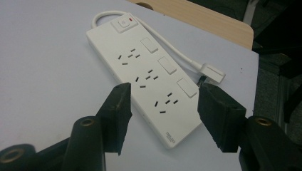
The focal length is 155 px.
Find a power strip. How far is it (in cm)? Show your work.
Position in the image: (149, 74)
Endpoints: (110, 20), (192, 131)
Apparent span = √((192 - 110)² + (131 - 20)²) = 138 px
Real span ≈ 21.1 cm
Depth = focal length · real span / apparent span = 155 · 21.1 / 138 = 23.7 cm
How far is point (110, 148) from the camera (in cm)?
7.4
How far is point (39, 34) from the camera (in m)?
0.258
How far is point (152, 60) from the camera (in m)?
0.233
